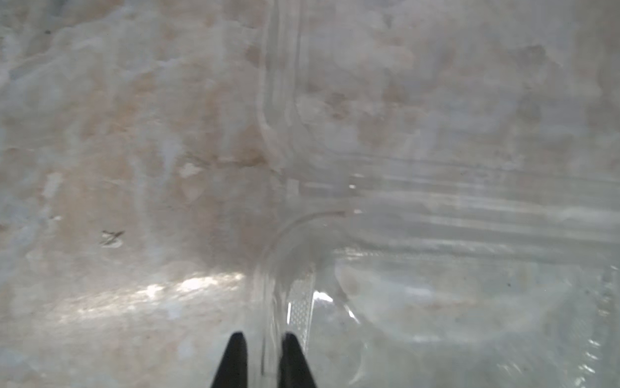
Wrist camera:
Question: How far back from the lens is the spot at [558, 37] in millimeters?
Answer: The spot at [558, 37] sits about 150 mm away.

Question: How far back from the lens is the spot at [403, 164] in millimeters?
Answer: The spot at [403, 164] sits about 151 mm away.

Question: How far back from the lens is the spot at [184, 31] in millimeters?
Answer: The spot at [184, 31] sits about 127 mm away.

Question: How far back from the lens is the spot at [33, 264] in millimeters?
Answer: The spot at [33, 264] sits about 139 mm away.

